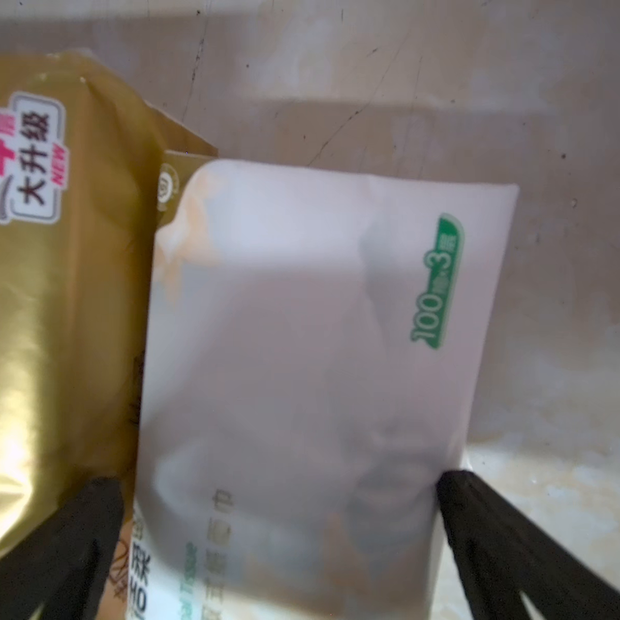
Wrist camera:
* **side shift to align with the end white tissue pack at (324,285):** Right 1cm
* **the end white tissue pack up/down offset (gripper frame):** Up 5cm
* **estimated depth of the end white tissue pack:** 8cm
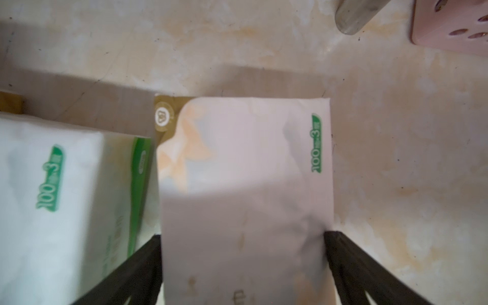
* **side shift to align with the end white tissue pack at (73,170):** Left 8cm
* **the end white tissue pack at (73,170) up/down offset (gripper frame):** Up 4cm
* **estimated depth of the end white tissue pack at (73,170):** 8cm
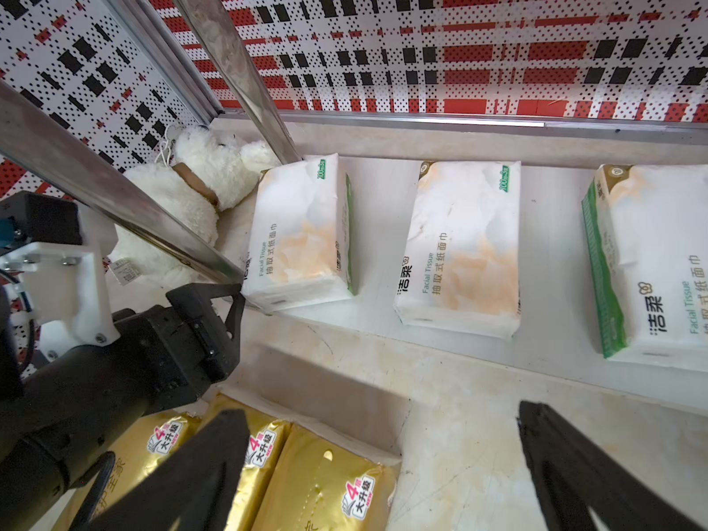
* **side shift to align with the white tissue pack at (459,279):** Right 6cm
* **estimated depth of the white tissue pack at (459,279):** 22cm
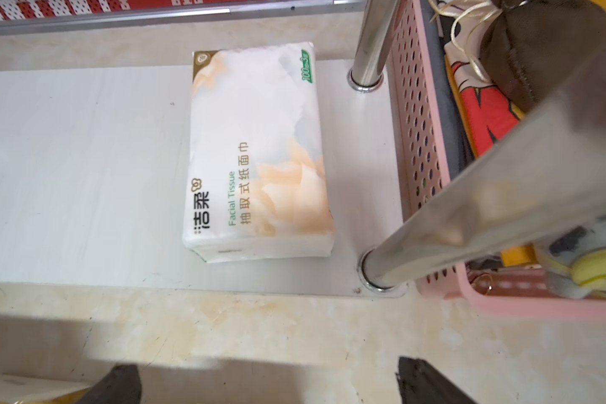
* **side shift to align with the brown cloth pouch:** Right 20cm
* **estimated depth of the white tissue pack at (257,204):** 16cm
